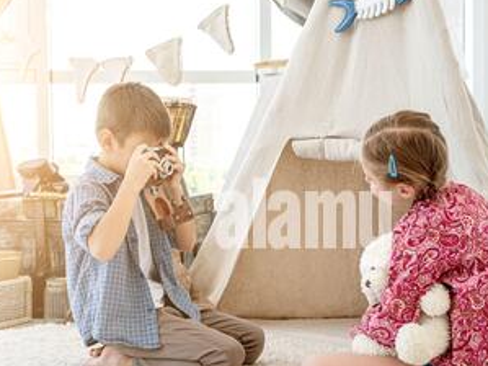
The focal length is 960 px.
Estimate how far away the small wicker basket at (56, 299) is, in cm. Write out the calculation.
Edge pixels: (56, 277), (56, 322)
True size ≈ 15.5 cm
Apparent size = 322 − 277 = 45 px
Distance from the camera = focal length × true size / apparent size = 960 × 15.5 / 45 = 330.7 cm
